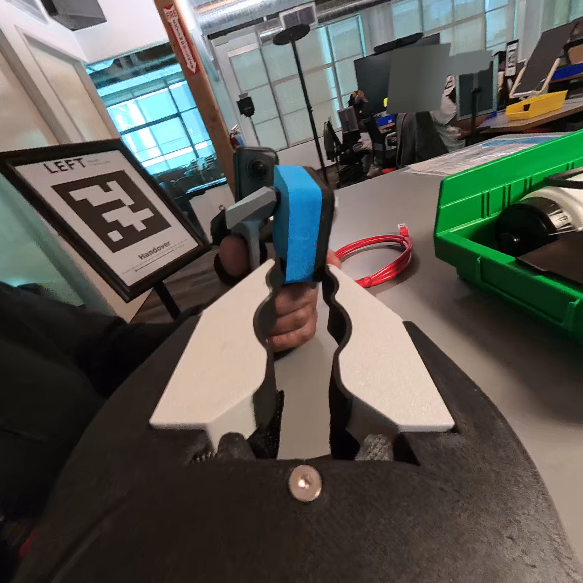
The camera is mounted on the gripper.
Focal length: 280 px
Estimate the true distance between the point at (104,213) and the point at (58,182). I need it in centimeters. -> 8.2 cm
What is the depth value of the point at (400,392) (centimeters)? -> 7.1 cm
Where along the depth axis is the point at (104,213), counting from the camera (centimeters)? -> 57.2 cm
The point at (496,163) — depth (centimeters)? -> 25.7 cm
